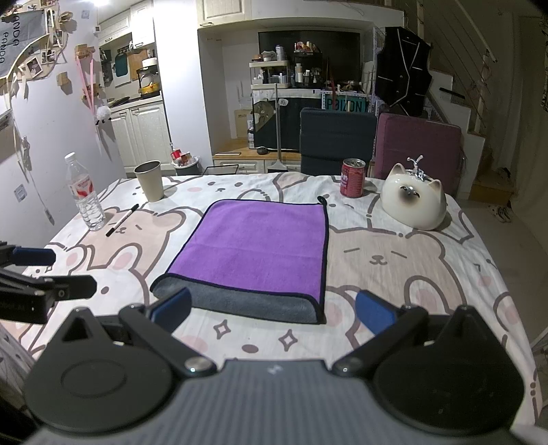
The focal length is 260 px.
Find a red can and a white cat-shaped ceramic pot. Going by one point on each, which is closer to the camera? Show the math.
Red can: pixel (352, 173), depth ≈ 60.6 cm
White cat-shaped ceramic pot: pixel (411, 198), depth ≈ 50.7 cm
Comparison: 50.7 < 60.6
Closer: white cat-shaped ceramic pot
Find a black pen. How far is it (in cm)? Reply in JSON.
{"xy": [136, 206], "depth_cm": 66.0}
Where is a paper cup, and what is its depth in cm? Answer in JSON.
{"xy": [149, 173], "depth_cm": 62.3}
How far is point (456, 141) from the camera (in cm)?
158.4
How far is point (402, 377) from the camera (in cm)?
4.7
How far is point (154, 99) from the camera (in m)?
2.013
